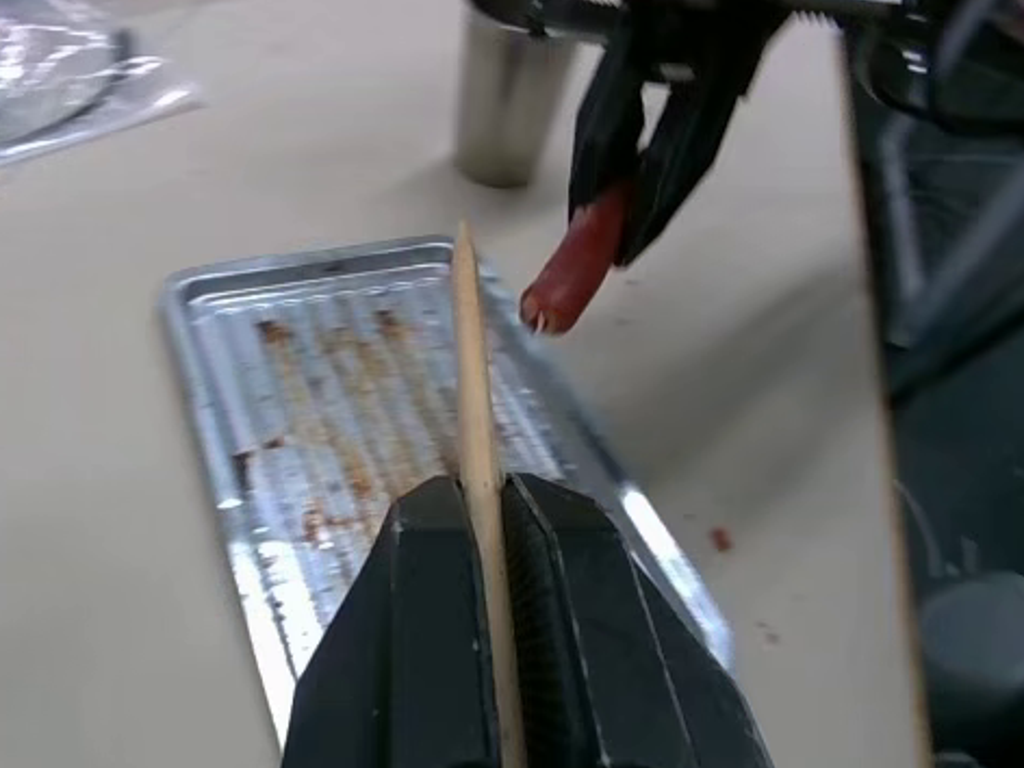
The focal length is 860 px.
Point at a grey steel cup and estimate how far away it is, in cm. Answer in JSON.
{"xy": [517, 64], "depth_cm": 38.1}
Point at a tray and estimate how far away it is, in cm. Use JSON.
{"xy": [315, 356], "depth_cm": 32.0}
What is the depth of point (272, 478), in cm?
28.2
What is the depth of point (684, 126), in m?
0.269
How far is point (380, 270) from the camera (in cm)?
35.6
